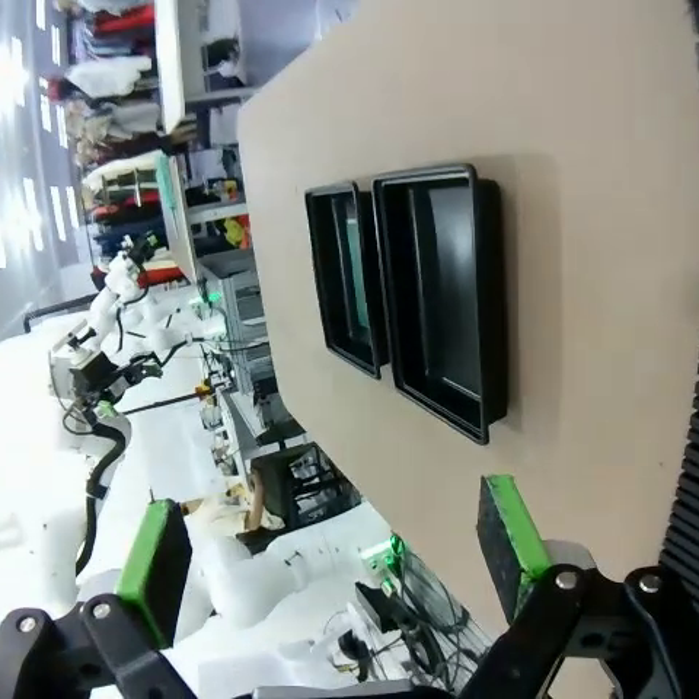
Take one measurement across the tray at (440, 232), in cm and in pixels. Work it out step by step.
Actual span: about 19.3 cm
Edge pixels: (434, 167), (460, 431)
Apparent span = sqrt((460 - 434)^2 + (431 - 167)^2) = 265 px
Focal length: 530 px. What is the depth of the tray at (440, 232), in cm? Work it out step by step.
Distance = focal length * actual span / apparent span = 530 * 19.3 / 265 = 38.6 cm
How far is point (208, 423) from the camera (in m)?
2.705
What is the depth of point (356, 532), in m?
1.005
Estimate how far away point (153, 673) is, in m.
0.071
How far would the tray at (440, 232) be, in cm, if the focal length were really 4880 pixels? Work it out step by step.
Distance = focal length * actual span / apparent span = 4880 * 19.3 / 265 = 355.4 cm
